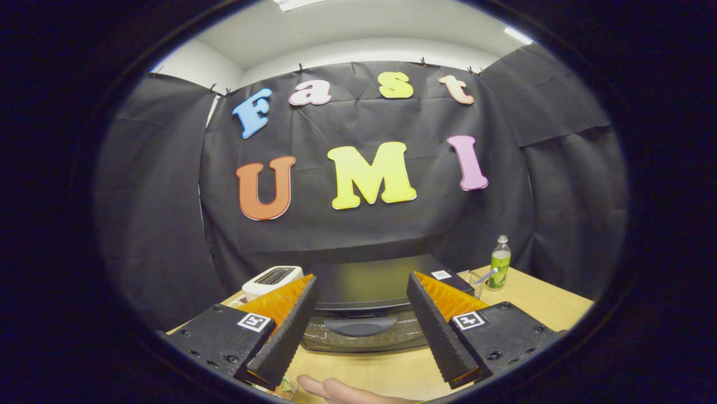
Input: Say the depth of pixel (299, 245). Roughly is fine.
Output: It's about 71 cm away.
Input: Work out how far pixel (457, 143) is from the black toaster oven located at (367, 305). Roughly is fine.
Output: I get 89 cm.
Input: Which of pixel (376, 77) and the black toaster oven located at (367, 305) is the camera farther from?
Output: Pixel (376, 77).
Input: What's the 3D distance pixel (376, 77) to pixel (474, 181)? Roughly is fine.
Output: approx 91 cm
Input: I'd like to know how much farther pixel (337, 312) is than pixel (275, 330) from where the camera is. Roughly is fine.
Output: That's about 17 cm.
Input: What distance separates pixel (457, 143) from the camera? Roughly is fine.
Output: Looks like 78 cm.
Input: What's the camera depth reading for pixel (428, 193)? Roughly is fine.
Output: Depth: 75 cm.
